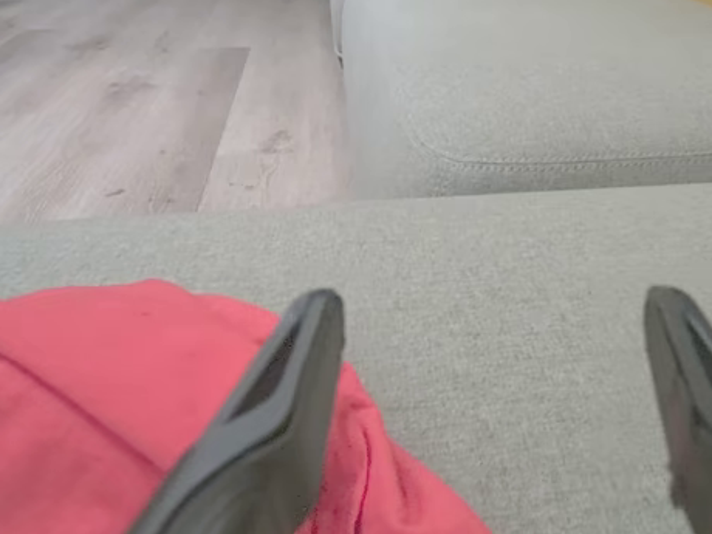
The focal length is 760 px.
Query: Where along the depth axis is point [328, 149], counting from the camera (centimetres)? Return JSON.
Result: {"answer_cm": 155.1}
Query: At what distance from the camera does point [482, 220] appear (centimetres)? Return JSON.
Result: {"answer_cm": 39.6}
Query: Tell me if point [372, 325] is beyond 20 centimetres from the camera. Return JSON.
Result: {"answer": true}
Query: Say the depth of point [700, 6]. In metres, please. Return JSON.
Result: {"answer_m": 1.055}
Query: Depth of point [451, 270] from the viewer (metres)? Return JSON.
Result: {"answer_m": 0.339}
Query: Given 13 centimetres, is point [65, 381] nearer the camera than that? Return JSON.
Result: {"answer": false}
